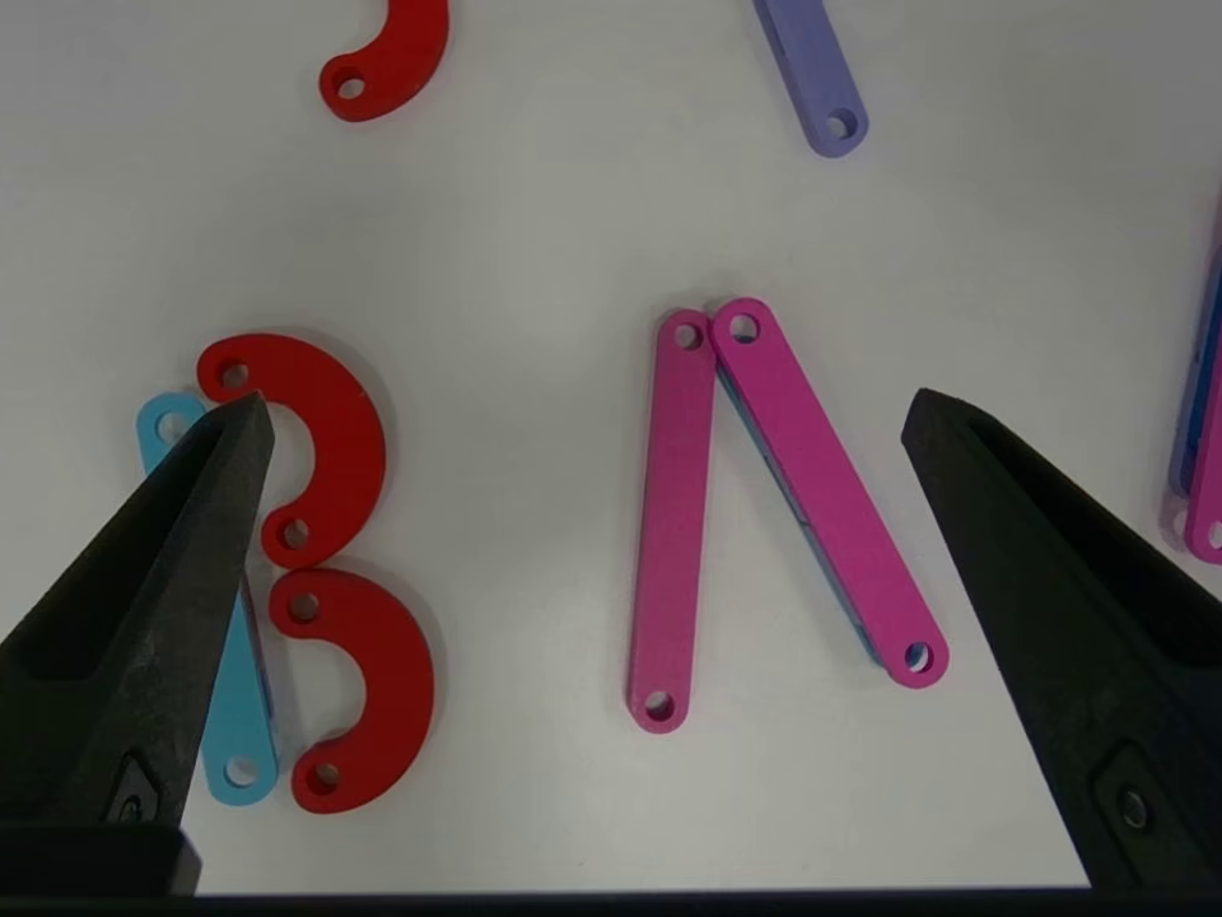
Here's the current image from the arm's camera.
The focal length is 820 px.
Turn the photo upside down with a half-turn. Is the long pink strip located at (817, 473) then to the right or left of the blue holed strip located at (239, 746)? -> left
Turn the picture upside down. Is the blue holed strip located at (239, 746) now to the right or left of the long pink strip located at (817, 473)? -> right
Reading the photo row by row from the top, which of the long pink strip located at (817, 473) or the blue holed strip located at (239, 746) would you reach first? -> the long pink strip
